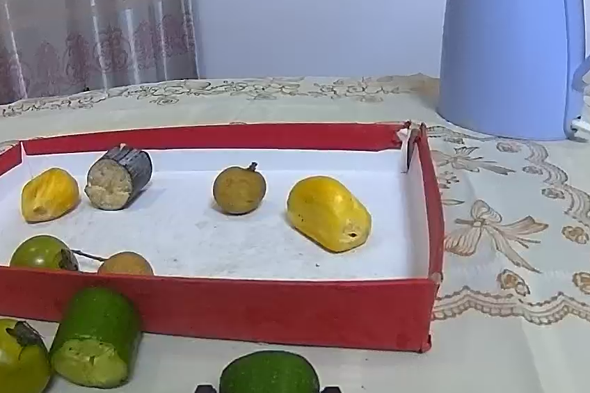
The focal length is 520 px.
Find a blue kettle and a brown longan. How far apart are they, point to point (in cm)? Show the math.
Blue kettle: at (521, 17), depth ~ 38.3 cm
Brown longan: at (238, 188), depth ~ 30.3 cm
Gap in the image plane ~ 30.0 cm
Depth gap = 38.3 - 30.3 = 8.0 cm
Straight-line distance = sqrt(gap in the image plane**2 + depth gap**2) = sqrt(30.0**2 + 8.0**2) = 31.0 cm
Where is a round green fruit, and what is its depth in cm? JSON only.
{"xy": [8, 362], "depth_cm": 17.5}
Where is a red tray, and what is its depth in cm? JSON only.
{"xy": [284, 309], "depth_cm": 20.1}
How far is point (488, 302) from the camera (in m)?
0.228
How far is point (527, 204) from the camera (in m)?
0.311
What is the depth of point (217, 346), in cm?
21.5
